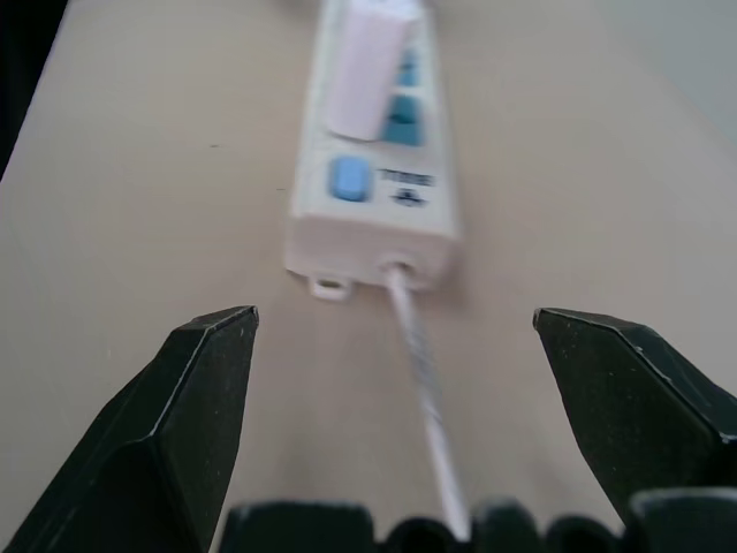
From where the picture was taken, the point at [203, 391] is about 6.9 centimeters away.
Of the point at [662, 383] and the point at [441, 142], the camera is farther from the point at [441, 142].
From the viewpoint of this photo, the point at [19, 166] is 18.2 centimeters away.
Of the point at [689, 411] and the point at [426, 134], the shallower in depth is the point at [689, 411].
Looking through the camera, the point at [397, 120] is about 18.9 centimeters away.
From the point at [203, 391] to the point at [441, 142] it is 15.2 centimeters.
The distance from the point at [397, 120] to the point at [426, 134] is 1.3 centimeters.
